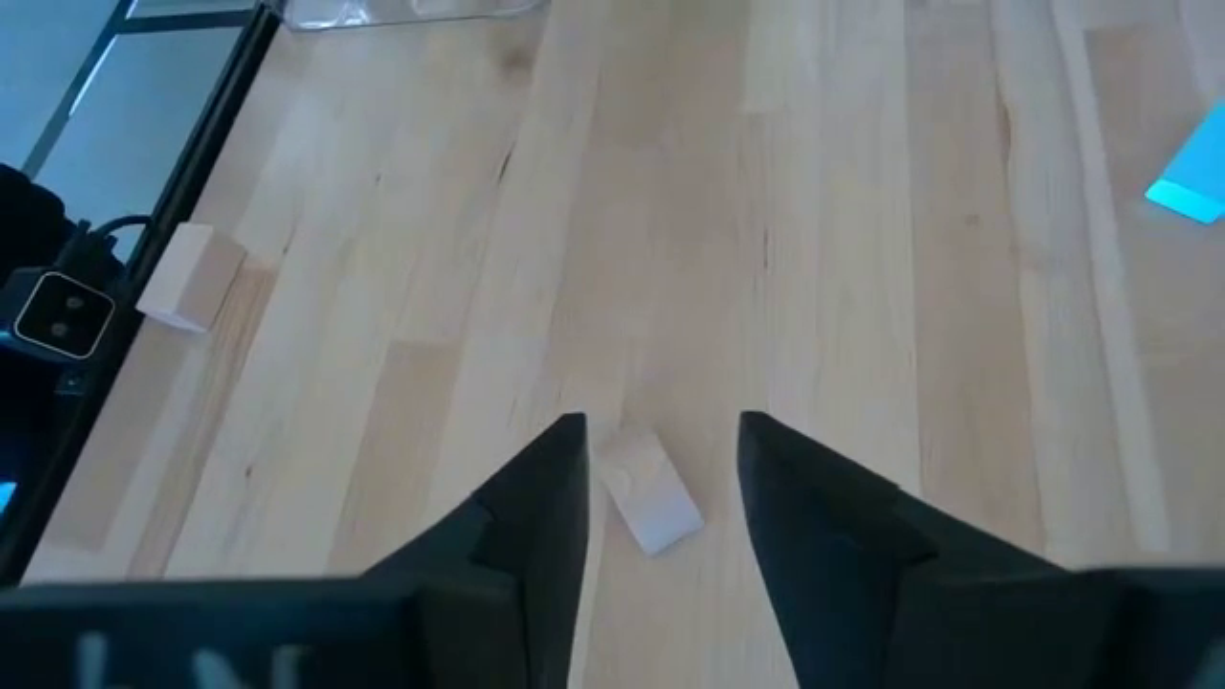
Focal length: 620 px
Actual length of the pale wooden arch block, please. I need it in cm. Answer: Roughly 5.8 centimeters.
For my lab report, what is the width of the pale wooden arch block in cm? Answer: Probably around 3.2 centimeters.
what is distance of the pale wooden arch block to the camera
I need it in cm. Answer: It's 27.7 centimeters away.
